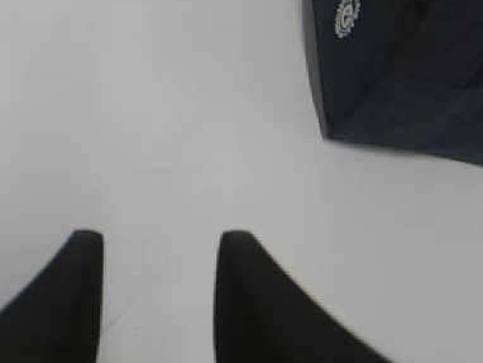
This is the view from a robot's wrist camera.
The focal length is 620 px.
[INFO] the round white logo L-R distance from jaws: Right by 137 mm.
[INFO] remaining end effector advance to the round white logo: 351 mm.
